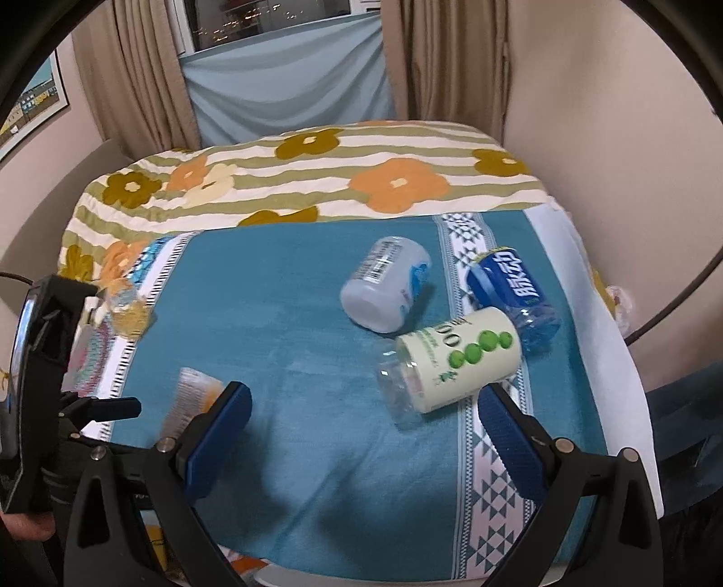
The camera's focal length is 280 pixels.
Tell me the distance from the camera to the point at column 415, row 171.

29.6 inches

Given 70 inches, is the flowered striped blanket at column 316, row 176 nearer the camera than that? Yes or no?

Yes

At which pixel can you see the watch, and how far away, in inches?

I don't see a watch.

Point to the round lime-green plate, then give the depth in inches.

I don't see any round lime-green plate in this image.

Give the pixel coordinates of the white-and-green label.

column 452, row 365

